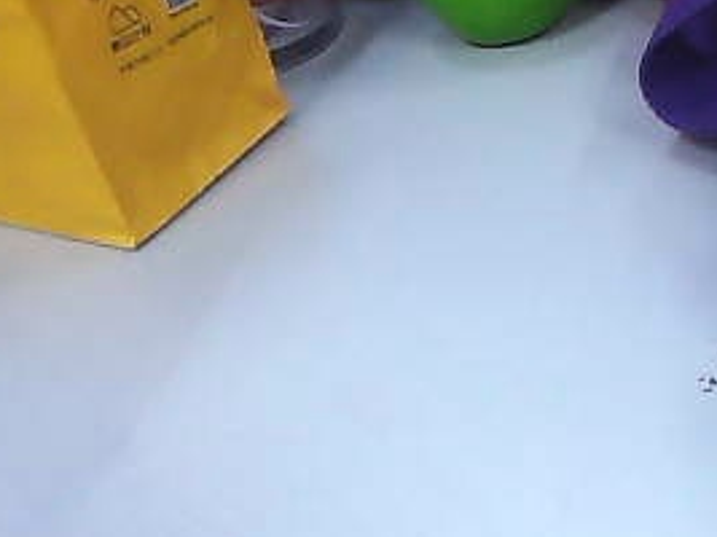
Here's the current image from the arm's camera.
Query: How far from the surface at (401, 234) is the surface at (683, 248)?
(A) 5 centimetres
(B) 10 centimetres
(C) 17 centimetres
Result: (B)
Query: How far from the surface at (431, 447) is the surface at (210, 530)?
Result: 6 centimetres.
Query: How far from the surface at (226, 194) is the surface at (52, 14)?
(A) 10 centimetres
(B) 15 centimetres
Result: (A)
